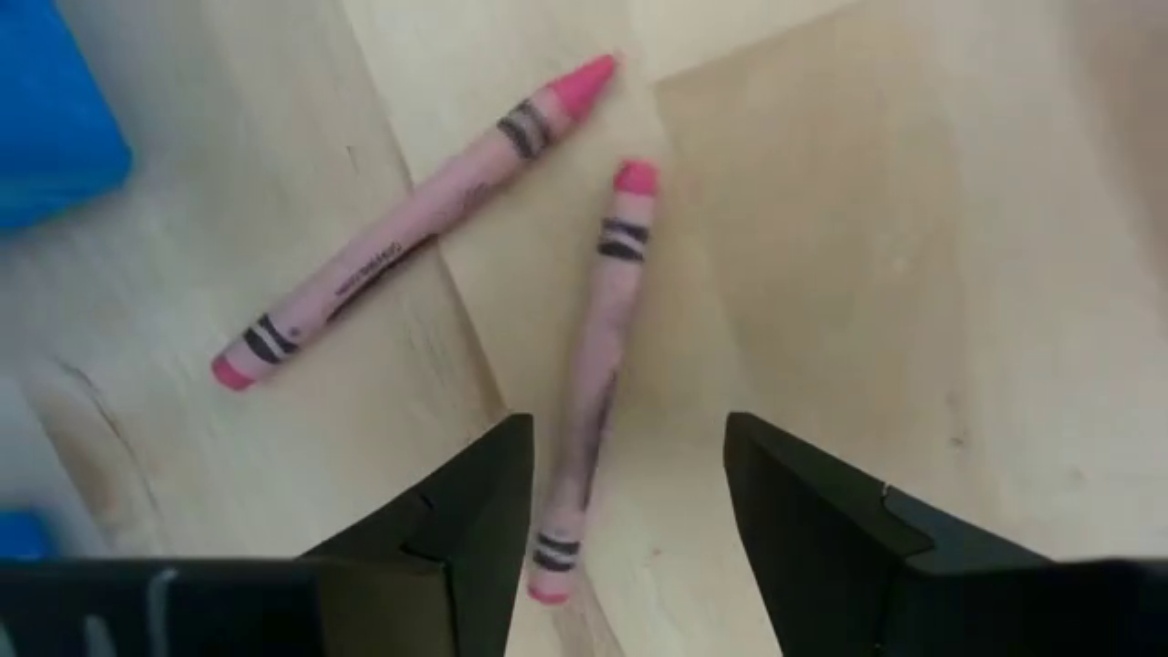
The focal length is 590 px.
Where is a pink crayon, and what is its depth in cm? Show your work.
Location: (544, 117)
Edge pixels: (221, 381), (613, 61)
Apparent size = √((613 − 221)² + (381 − 61)²) = 506 px
Real size ≈ 9.2 cm
Depth = focal length × real size ÷ apparent size = 590 × 9.2 ÷ 506 = 10.7 cm
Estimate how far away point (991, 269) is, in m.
0.105
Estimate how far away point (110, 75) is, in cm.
10.6
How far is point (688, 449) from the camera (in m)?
0.112
